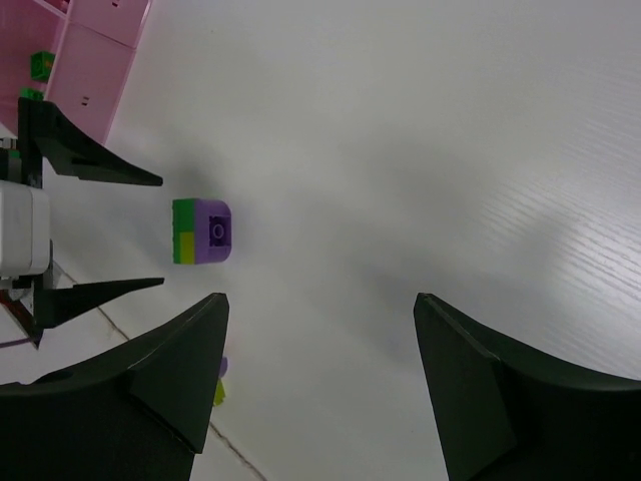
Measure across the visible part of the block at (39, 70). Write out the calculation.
Physical size ≈ 3.8 cm
Endpoints: (37, 81), (44, 51)
Apparent size = sqrt((44 - 37)^2 + (81 - 51)^2) = 31 px
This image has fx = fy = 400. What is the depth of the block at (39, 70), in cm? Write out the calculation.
Depth = focal length * physical size / apparent size = 400 * 3.8 / 31 = 49.0 cm
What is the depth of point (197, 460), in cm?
41.2
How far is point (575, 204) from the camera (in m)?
0.252
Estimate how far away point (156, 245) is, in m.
0.442
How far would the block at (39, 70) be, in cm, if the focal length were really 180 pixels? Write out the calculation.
Depth = focal length * physical size / apparent size = 180 * 3.8 / 31 = 22.1 cm
